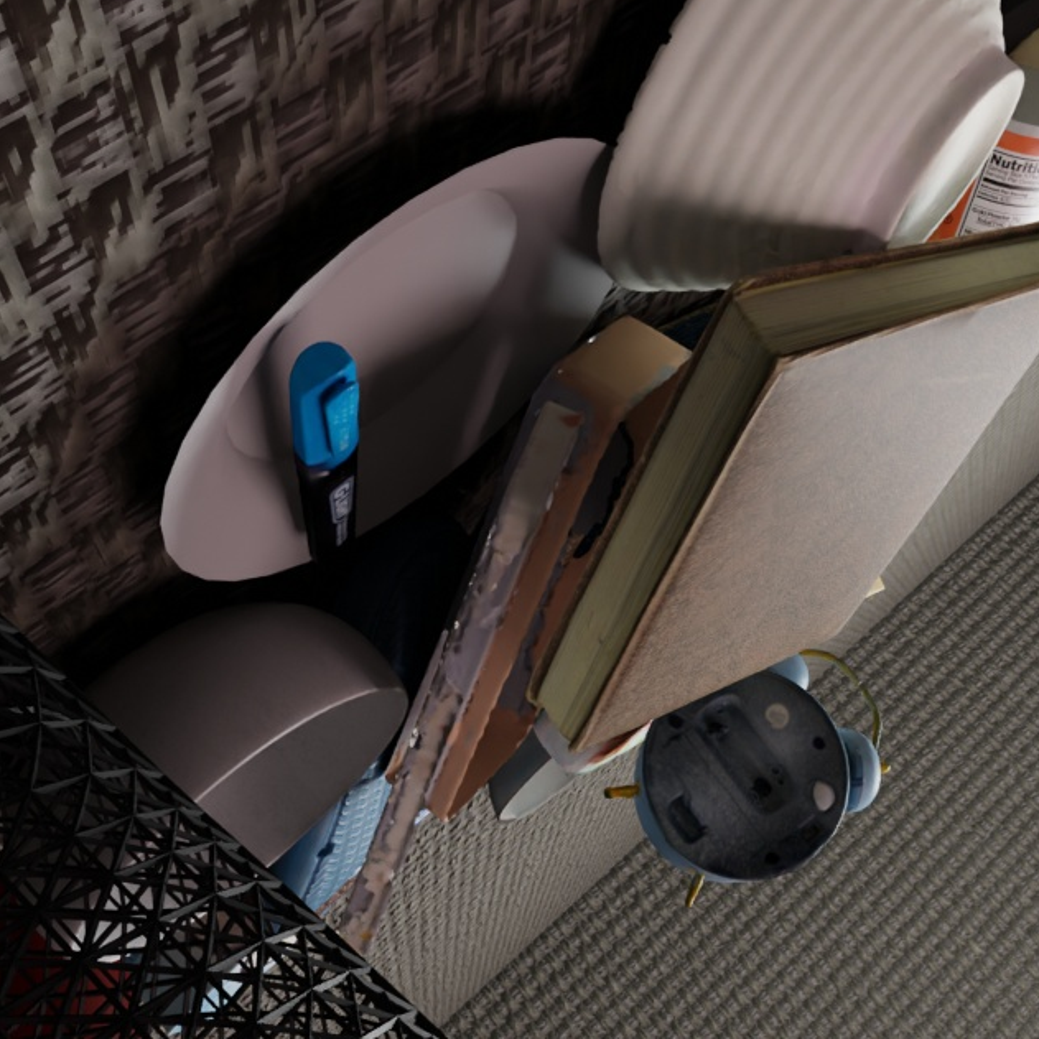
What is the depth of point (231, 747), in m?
0.468
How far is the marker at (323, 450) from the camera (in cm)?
42.5
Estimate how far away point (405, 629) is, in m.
0.593
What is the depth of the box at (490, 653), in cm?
54.0
